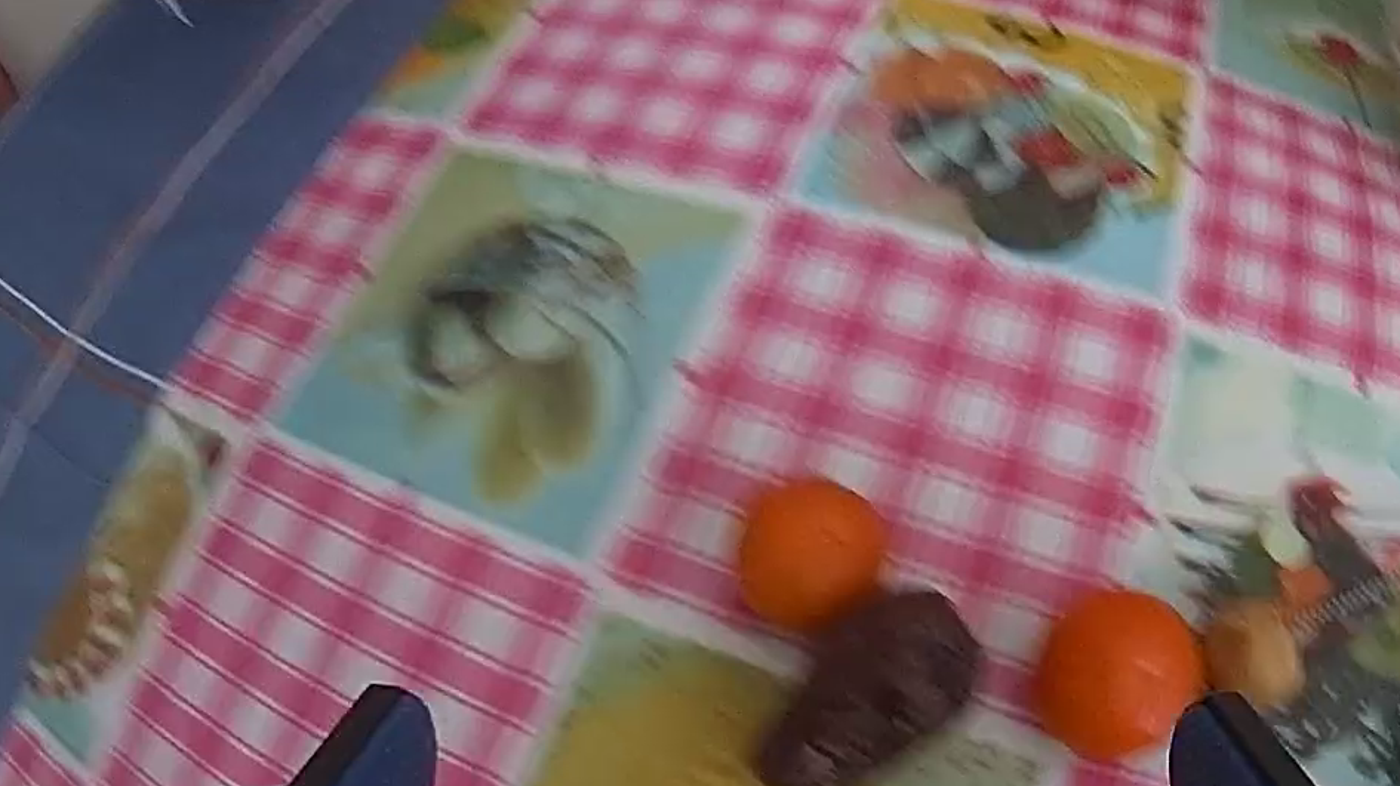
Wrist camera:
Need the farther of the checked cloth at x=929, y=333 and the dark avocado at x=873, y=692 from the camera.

The checked cloth.

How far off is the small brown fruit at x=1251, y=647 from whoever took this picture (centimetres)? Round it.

19 cm.

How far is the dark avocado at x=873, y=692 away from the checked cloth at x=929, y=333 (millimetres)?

108 mm.

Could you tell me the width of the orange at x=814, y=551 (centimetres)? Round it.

3 cm.

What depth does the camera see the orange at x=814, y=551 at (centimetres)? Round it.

20 cm.

